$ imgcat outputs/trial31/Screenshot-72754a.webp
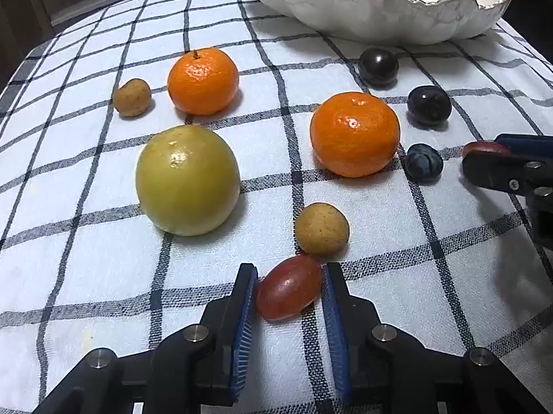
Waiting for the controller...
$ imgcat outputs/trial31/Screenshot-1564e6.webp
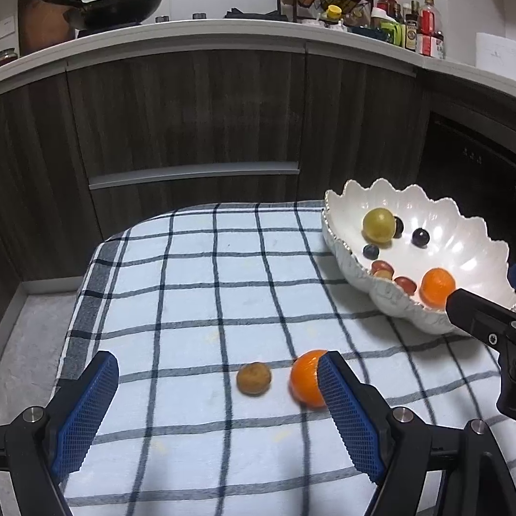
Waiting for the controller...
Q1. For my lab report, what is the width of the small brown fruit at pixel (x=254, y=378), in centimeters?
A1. 2.8 centimetres

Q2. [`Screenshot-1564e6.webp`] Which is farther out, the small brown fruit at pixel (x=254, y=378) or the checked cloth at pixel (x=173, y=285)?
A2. the checked cloth

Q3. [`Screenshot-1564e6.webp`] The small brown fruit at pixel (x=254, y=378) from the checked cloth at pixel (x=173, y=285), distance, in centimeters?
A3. 14.8 centimetres

